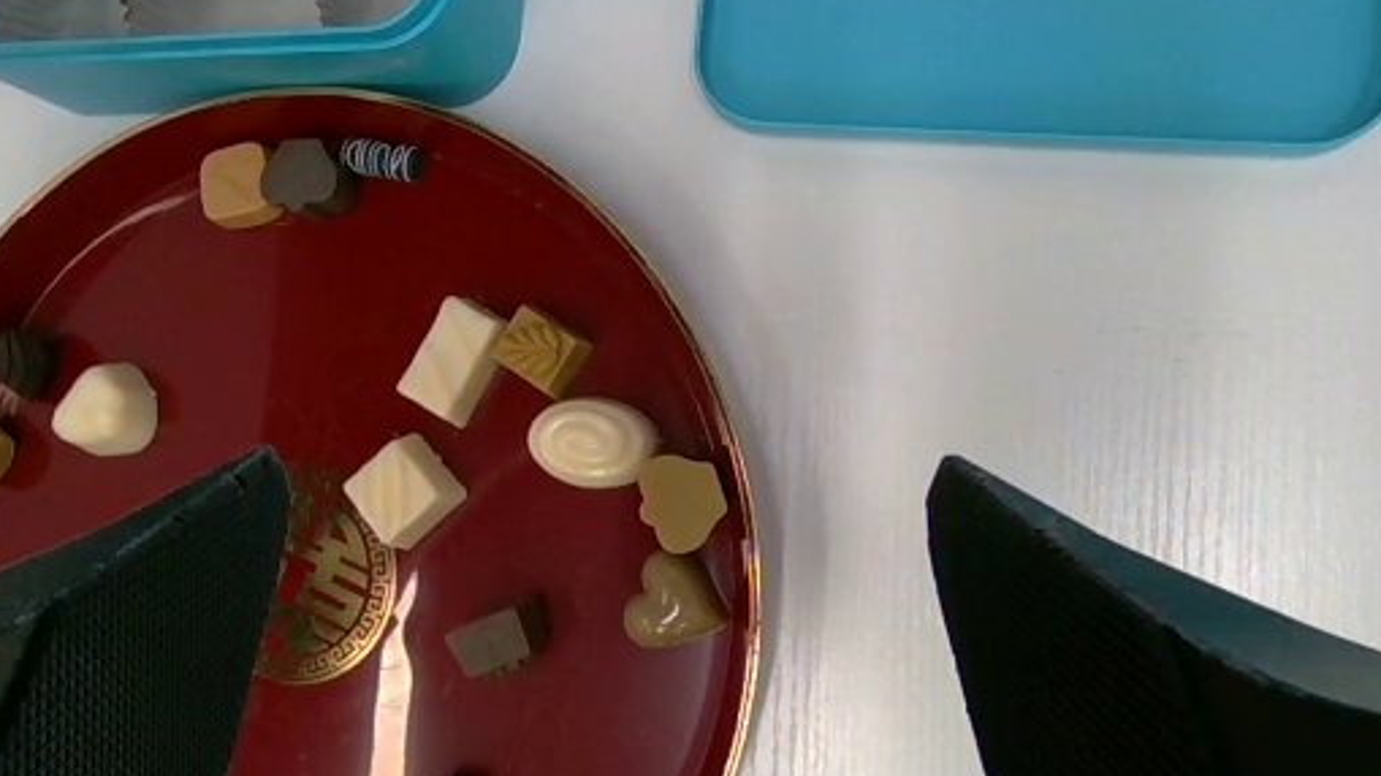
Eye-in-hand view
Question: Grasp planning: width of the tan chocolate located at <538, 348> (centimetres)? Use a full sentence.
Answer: The real width of the tan chocolate located at <538, 348> is roughly 2.5 cm.

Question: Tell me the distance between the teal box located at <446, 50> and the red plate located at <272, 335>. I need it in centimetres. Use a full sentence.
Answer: Taking depth into account, the teal box located at <446, 50> and the red plate located at <272, 335> are 11.2 cm apart.

